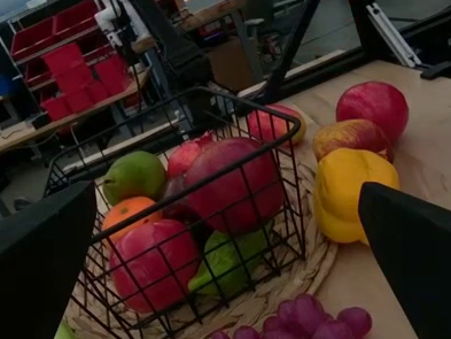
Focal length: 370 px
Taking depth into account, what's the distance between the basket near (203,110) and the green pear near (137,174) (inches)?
12.8
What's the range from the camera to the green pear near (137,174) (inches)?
17.4
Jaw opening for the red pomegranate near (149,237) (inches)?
2.9
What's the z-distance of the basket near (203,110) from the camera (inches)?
29.2
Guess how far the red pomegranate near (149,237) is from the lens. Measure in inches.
12.1
